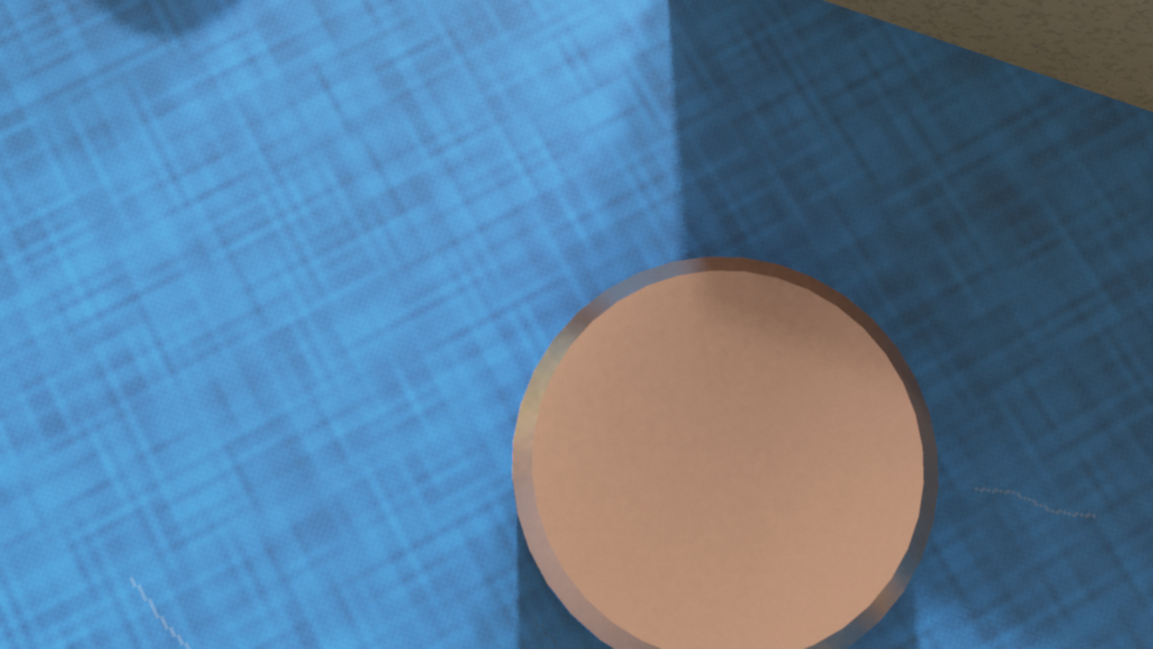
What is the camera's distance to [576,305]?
30.9 centimetres

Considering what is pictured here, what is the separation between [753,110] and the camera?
320 millimetres

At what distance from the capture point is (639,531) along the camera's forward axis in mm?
264

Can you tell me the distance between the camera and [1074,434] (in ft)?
0.998

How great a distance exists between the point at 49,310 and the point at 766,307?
16.1 cm

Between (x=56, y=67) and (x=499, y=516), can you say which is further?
(x=56, y=67)

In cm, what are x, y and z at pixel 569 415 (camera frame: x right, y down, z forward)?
(-0.1, 1.8, 26.9)

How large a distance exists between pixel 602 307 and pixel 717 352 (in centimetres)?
2.5

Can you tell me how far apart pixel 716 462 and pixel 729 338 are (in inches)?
0.99

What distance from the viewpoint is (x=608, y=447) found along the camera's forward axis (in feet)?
0.877

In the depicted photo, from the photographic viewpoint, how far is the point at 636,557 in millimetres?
263

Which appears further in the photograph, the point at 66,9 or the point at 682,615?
the point at 66,9

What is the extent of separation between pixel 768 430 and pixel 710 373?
0.63 inches

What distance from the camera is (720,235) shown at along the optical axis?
31.3 centimetres

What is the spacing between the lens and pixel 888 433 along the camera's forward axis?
268 millimetres

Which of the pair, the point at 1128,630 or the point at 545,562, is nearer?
the point at 545,562

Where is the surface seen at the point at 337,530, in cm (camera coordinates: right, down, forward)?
(-5.2, 4.5, 29.8)

